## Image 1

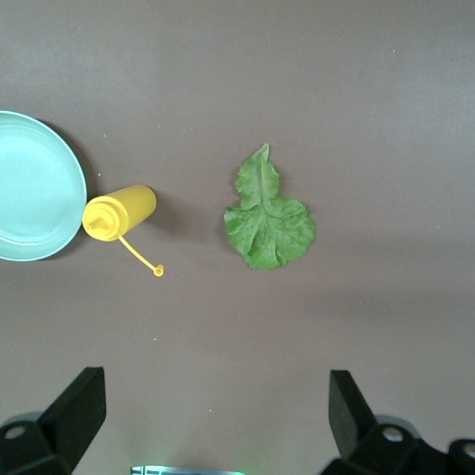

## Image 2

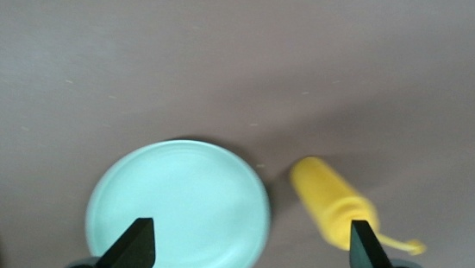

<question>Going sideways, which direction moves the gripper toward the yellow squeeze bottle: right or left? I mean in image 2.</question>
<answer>Right.</answer>
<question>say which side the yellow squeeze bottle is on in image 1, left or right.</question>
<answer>Left.</answer>
